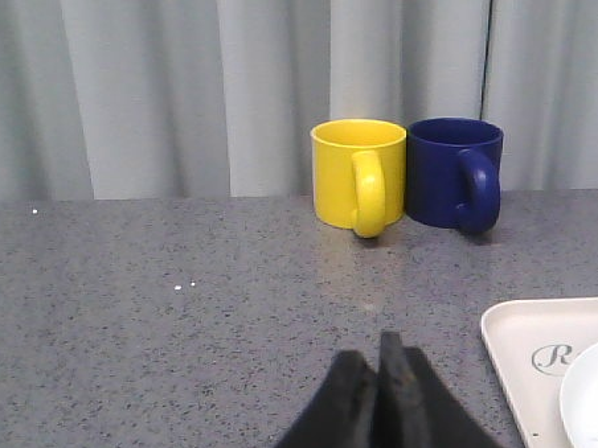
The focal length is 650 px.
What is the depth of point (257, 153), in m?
0.659
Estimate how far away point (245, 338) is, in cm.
44.2
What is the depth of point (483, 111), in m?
0.653
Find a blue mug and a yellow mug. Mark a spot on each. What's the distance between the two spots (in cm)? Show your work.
Blue mug: at (451, 151), depth ≈ 56.8 cm
Yellow mug: at (357, 153), depth ≈ 56.5 cm
Difference across the image ≈ 8.2 cm
Depth difference = 56.8 − 56.5 = 0.3 cm
Total distance = √(difference across the image² + depth difference²) = √(8.2² + 0.3²) = 8.2 cm
